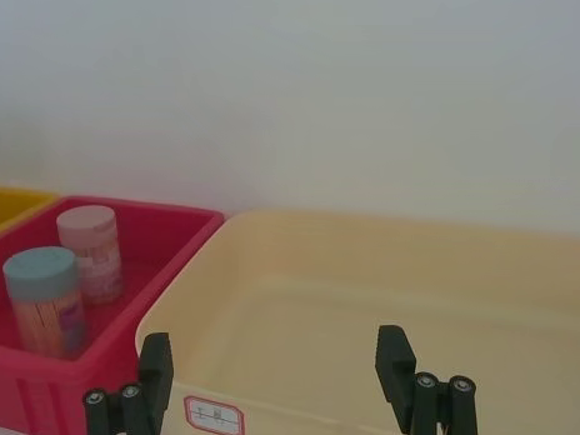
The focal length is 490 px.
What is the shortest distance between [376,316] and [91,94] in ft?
1.113

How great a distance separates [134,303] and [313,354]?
14.9 cm

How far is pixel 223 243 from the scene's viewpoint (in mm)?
419

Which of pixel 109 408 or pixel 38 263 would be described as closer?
pixel 109 408

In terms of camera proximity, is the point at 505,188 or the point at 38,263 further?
the point at 505,188

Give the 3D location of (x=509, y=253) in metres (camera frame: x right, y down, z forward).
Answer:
(0.183, 0.030, 0.423)

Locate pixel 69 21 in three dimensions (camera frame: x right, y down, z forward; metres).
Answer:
(-0.202, -0.180, 0.442)

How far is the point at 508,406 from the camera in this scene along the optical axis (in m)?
0.344

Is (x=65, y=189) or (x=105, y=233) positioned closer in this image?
(x=105, y=233)

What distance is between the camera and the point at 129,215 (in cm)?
48.1

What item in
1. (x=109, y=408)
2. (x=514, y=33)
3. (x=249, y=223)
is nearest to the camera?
(x=109, y=408)

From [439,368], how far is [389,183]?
16.1 cm

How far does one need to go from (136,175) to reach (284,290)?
18.8cm

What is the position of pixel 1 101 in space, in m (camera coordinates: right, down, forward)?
(-0.296, -0.119, 0.488)

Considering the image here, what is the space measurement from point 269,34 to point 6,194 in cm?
32.4

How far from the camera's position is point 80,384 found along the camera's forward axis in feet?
0.844

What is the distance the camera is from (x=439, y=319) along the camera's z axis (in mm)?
430

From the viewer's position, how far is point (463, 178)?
0.428 meters

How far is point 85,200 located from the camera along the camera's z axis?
0.492 meters

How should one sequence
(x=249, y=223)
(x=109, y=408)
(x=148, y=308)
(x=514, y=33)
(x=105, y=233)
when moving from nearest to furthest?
(x=109, y=408), (x=148, y=308), (x=514, y=33), (x=105, y=233), (x=249, y=223)

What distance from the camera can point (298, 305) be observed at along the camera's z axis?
0.446 m

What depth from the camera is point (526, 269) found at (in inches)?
16.65

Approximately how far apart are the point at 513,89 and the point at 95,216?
356 mm
